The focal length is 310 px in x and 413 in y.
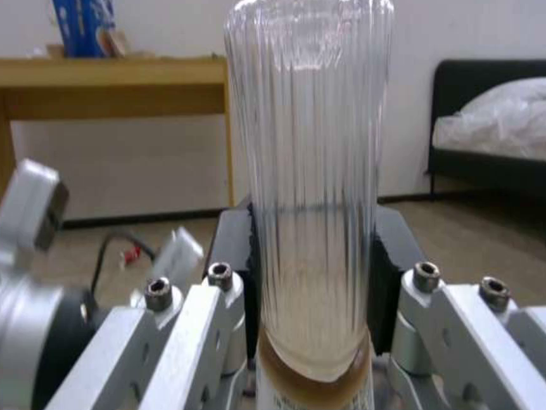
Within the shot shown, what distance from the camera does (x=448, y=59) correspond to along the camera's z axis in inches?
95.07

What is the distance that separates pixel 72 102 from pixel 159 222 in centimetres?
79.8

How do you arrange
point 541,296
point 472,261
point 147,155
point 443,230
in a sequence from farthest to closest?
point 147,155 > point 443,230 > point 472,261 > point 541,296

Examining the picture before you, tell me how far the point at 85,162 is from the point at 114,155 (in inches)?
7.51

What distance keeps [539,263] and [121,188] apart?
244.2cm

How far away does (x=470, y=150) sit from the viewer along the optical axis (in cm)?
206.5

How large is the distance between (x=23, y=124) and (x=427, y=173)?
2.965 meters

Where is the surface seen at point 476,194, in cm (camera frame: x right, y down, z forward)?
(169.4, -6.6, 254.0)

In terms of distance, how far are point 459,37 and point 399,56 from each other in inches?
20.54

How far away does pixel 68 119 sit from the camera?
6.756ft

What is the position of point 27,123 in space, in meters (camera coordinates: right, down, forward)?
(-1.612, -0.402, 2.051)

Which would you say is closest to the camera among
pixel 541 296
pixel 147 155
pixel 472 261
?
pixel 541 296

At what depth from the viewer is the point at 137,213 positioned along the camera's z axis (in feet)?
7.299

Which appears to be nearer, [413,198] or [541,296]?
[541,296]

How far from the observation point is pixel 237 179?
227.2 centimetres

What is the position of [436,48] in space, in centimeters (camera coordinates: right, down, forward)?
(127.0, -91.2, 239.1)

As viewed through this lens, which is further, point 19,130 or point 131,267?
point 19,130

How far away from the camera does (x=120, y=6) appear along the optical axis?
200.9 centimetres

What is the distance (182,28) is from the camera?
6.823 feet

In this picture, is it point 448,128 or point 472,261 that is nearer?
point 472,261

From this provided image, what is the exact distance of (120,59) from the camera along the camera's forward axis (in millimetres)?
1860

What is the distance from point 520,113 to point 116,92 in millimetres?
2442

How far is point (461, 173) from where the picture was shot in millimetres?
2160
